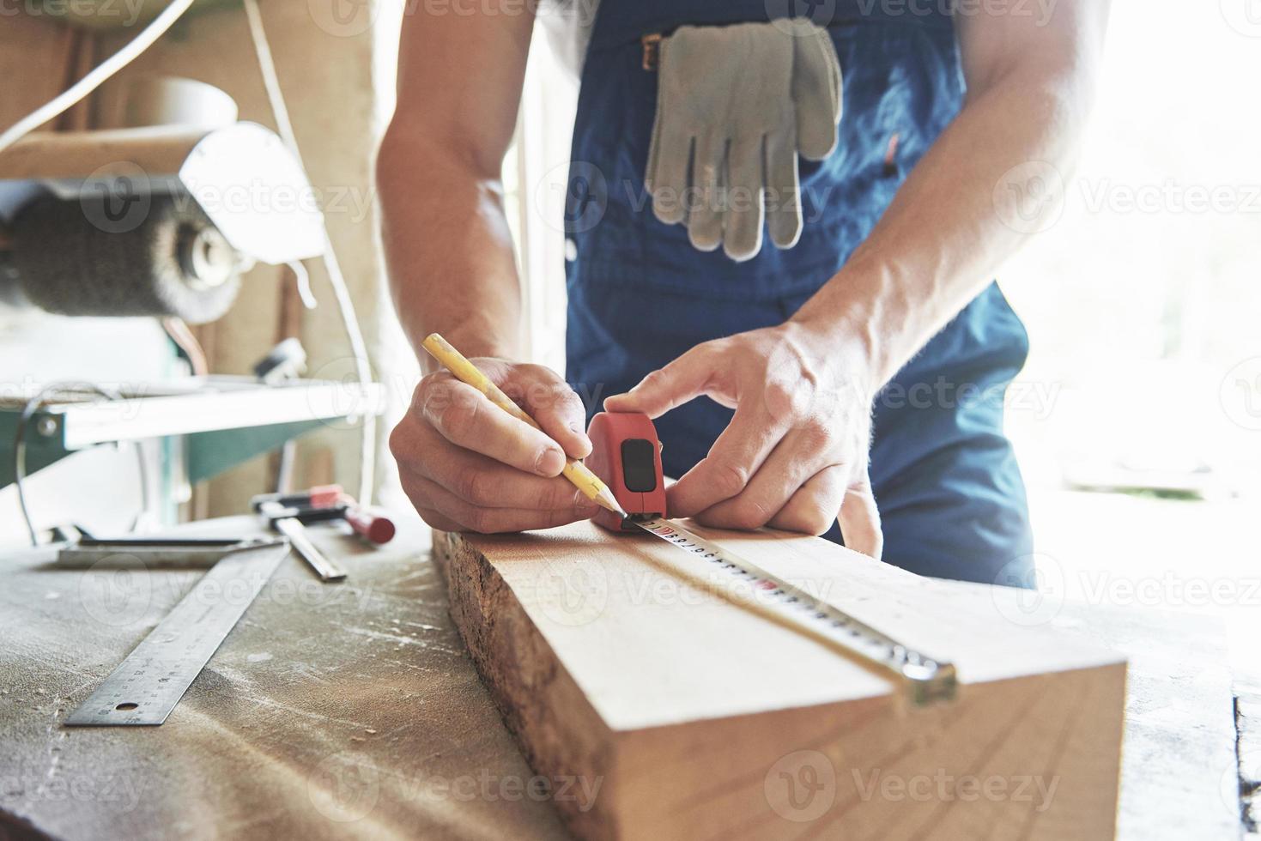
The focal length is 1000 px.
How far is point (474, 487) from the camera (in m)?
0.545
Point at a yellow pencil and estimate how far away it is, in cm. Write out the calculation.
Position in the image: (512, 408)
Edges: (429, 335), (626, 515)
Size in the image = sqrt((626 - 429)^2 + (515 - 335)^2) = 267 px
Actual size: about 14.9 cm
Depth = focal length * actual size / size in the image = 1000 * 14.9 / 267 = 55.8 cm
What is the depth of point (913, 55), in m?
0.774
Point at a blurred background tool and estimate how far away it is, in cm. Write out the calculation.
Position in the image: (328, 511)
Edges: (258, 494), (394, 527)
Size in the image = sqrt((394 - 258)^2 + (527 - 494)^2) = 140 px
Actual size: about 12.2 cm
Depth = focal length * actual size / size in the image = 1000 * 12.2 / 140 = 87.1 cm
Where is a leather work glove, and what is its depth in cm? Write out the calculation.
Position in the image: (742, 130)
Edges: (704, 249), (777, 21)
Size in the image = sqrt((777 - 704)^2 + (249 - 21)^2) = 239 px
Actual size: about 18.0 cm
Depth = focal length * actual size / size in the image = 1000 * 18.0 / 239 = 75.3 cm
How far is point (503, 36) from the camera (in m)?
0.772
